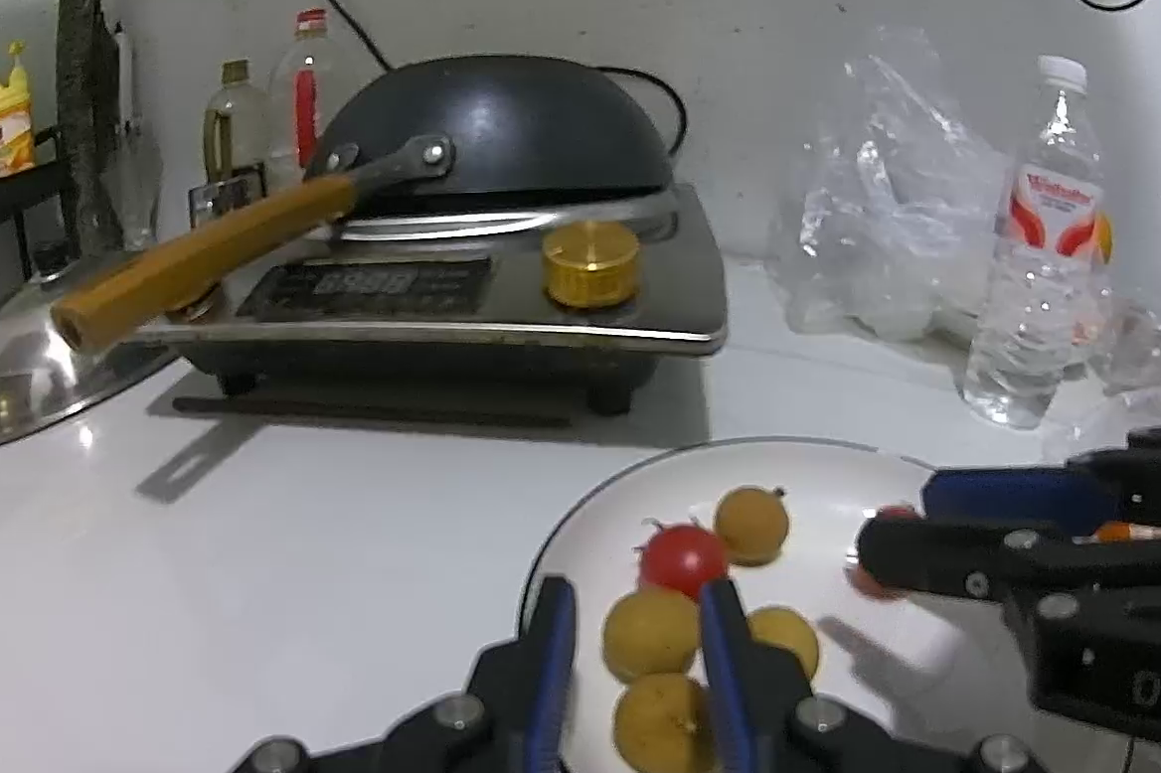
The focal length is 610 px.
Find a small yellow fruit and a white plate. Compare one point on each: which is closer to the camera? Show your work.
Small yellow fruit: pixel (748, 519), depth ≈ 19.2 cm
White plate: pixel (936, 667), depth ≈ 16.2 cm
Comparison: 16.2 < 19.2
Answer: white plate
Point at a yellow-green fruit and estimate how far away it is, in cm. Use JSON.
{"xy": [661, 716], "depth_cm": 12.4}
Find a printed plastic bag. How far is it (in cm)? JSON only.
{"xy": [887, 232], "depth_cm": 36.7}
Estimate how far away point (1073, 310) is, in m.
0.283
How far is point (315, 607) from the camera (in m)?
0.180
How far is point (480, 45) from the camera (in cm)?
54.6
